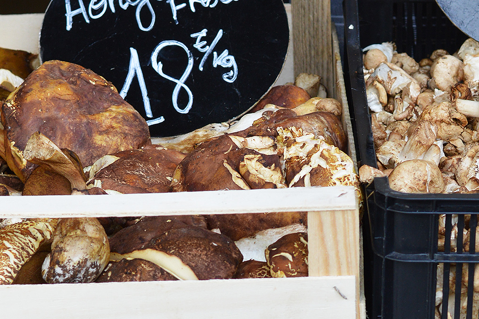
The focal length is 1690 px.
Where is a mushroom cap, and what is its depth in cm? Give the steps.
Location: (71, 114)
Edge pixels: (3, 102), (147, 126)
Size in pixels = √((147 - 3)² + (126 - 102)²) = 146 px
Real size ≈ 9.1 cm
Depth = focal length × real size / size in pixels = 1690 × 9.1 / 146 = 105.3 cm
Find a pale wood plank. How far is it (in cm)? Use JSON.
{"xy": [116, 205], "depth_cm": 89.6}
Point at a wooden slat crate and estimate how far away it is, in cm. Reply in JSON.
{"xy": [116, 316], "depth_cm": 91.9}
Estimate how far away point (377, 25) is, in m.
1.286
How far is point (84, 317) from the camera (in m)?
0.918
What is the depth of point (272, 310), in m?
0.924
